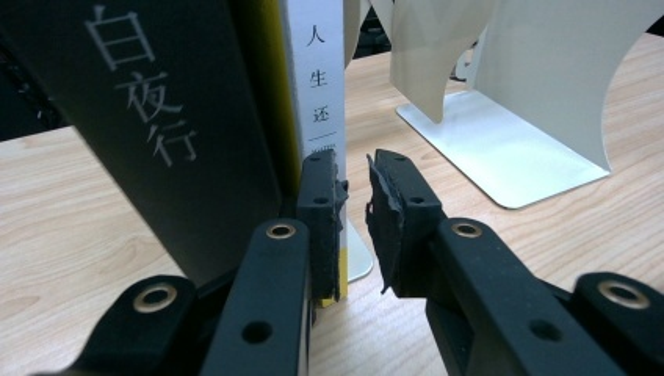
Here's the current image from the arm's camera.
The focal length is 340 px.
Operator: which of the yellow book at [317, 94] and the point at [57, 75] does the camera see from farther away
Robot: I think the yellow book at [317, 94].
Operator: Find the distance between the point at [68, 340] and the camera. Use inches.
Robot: 6.0 in.
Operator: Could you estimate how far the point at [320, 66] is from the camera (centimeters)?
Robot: I'd say 9.2 cm.
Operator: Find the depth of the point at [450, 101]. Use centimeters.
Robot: That's 29.7 cm.
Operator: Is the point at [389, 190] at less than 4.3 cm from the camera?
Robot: no
